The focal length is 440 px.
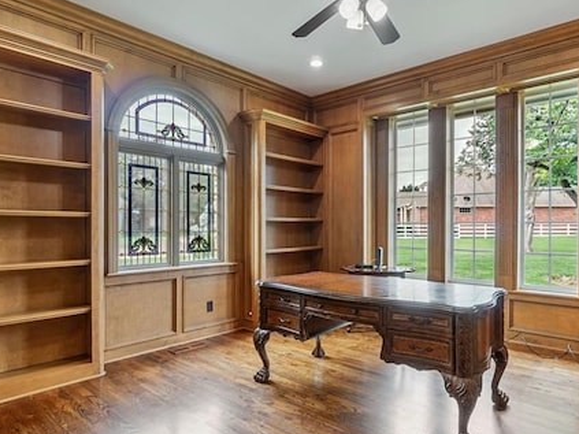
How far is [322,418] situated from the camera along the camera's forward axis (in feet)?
9.16

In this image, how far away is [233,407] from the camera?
3005 mm

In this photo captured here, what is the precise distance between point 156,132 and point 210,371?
2370mm

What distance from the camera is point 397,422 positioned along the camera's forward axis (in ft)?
8.88

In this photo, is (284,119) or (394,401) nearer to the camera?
(394,401)

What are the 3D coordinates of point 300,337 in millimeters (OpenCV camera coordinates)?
(85, 868, 3110)

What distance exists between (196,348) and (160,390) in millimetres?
1038

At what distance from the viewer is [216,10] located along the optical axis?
3839 mm

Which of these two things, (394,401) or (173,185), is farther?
(173,185)

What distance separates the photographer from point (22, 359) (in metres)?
3.56

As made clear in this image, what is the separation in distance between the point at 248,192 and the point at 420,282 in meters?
2.49

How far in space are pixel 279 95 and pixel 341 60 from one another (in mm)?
1138

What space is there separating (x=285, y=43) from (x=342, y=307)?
110 inches

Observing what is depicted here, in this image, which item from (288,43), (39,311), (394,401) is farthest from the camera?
(288,43)

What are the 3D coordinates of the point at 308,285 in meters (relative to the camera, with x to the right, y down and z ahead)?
(0.15, 0.50, 3.18)

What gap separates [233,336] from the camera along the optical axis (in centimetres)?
482

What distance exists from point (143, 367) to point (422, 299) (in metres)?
2.58

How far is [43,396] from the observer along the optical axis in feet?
10.9

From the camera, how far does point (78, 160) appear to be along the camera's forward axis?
382 cm

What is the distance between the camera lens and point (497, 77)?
4243 millimetres

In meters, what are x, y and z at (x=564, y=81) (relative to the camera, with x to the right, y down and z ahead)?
(2.60, -1.28, 3.97)

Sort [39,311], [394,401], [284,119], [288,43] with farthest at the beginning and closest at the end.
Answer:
[284,119], [288,43], [39,311], [394,401]

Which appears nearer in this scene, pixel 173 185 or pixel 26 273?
pixel 26 273
